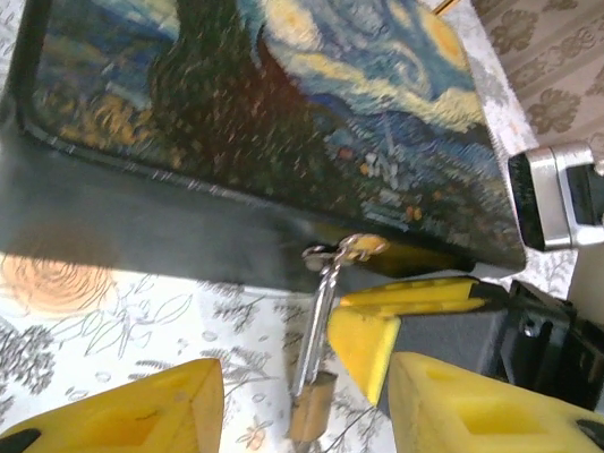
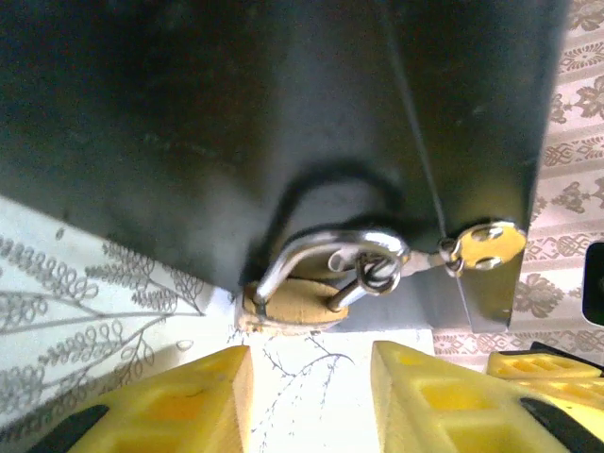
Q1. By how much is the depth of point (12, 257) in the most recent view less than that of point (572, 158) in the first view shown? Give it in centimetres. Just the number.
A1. 9.2

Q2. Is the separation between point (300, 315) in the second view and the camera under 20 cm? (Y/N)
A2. Y.

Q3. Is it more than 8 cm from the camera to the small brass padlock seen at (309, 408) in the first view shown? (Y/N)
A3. Y.

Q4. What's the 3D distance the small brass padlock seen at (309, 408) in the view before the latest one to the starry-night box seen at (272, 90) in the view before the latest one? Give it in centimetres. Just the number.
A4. 13.2

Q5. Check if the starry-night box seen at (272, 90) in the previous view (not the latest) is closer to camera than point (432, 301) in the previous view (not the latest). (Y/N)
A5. Y.

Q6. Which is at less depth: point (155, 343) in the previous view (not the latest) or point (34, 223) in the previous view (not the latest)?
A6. point (34, 223) in the previous view (not the latest)

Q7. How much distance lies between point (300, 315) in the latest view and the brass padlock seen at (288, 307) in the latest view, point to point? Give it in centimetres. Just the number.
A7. 0.5

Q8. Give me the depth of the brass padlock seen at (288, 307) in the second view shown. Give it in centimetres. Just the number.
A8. 10.1

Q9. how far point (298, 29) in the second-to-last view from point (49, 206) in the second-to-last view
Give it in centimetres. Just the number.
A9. 11.8

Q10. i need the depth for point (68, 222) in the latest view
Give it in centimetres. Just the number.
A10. 7.5

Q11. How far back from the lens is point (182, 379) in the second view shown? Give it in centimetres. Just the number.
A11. 7.3

